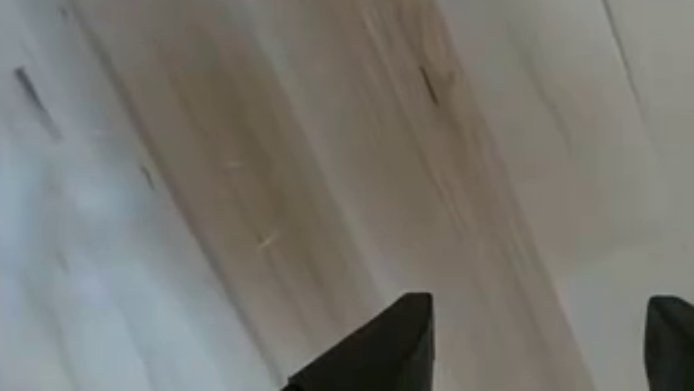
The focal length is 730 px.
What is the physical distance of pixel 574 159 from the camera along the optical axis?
192mm

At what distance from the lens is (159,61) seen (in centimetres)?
17.3

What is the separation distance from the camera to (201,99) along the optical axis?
175 millimetres

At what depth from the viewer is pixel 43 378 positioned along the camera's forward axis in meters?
0.18

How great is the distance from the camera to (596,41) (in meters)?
0.19

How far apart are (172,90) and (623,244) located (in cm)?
12.6

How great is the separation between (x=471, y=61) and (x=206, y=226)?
0.253 feet

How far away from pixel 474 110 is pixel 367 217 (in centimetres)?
3.9

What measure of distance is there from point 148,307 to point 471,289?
0.08 meters

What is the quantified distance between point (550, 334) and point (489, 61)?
78 mm

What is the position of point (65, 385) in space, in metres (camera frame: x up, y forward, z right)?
(-0.044, 0.179, -0.063)

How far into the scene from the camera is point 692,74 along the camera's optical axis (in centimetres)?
19.4

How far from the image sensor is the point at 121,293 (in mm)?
178

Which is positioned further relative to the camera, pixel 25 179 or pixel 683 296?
pixel 683 296

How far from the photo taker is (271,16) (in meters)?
0.17

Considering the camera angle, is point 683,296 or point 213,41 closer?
point 213,41

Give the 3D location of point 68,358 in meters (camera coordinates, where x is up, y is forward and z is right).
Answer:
(-0.037, 0.178, -0.063)

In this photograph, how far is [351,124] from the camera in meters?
0.18

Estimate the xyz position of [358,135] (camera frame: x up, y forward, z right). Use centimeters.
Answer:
(1.5, 18.2, 0.3)
